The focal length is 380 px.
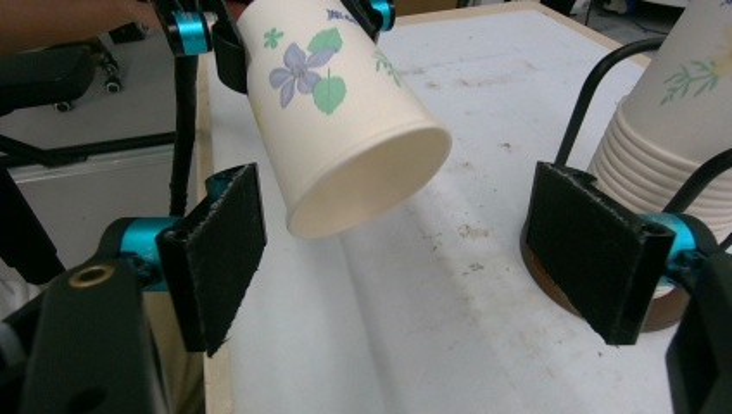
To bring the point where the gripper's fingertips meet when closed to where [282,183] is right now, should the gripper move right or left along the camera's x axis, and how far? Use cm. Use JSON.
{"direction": "left", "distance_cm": 3.6}

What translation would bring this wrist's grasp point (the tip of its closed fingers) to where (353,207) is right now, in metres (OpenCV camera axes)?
(-0.013, -0.006, 0.027)

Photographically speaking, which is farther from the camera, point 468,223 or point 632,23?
point 632,23

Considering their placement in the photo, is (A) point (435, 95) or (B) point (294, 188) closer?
(B) point (294, 188)

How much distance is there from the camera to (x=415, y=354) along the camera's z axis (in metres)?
0.210

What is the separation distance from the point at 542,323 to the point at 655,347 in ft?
0.198

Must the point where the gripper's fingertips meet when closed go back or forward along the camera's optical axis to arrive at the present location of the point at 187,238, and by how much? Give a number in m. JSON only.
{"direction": "back", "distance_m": 0.044}

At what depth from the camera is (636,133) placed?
0.172 metres

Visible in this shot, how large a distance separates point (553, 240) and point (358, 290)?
6.25 inches

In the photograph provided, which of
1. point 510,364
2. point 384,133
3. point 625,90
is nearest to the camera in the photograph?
point 384,133

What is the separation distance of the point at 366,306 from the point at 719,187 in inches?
7.12

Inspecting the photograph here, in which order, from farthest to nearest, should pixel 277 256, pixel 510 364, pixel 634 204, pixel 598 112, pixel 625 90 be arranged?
pixel 625 90 → pixel 598 112 → pixel 277 256 → pixel 510 364 → pixel 634 204

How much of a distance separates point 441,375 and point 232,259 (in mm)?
158

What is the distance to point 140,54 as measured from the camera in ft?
6.748

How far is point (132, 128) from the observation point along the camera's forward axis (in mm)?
1542

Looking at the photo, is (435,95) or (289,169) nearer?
(289,169)

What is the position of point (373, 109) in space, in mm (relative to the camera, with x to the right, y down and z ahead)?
(2, -29, 113)

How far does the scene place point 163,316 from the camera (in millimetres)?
336

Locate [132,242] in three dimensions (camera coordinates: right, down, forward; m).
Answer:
(-0.050, 0.008, 0.079)

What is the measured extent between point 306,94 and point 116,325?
0.282 feet

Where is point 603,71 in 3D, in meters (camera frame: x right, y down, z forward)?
(0.119, -0.068, 0.187)

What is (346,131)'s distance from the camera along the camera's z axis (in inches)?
4.34

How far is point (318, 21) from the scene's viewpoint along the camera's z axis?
13.3 centimetres

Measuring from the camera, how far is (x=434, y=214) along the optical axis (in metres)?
0.285

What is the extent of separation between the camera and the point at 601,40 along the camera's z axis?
1.654 feet

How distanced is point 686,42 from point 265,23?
164 mm

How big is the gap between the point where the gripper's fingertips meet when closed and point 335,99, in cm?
4.4
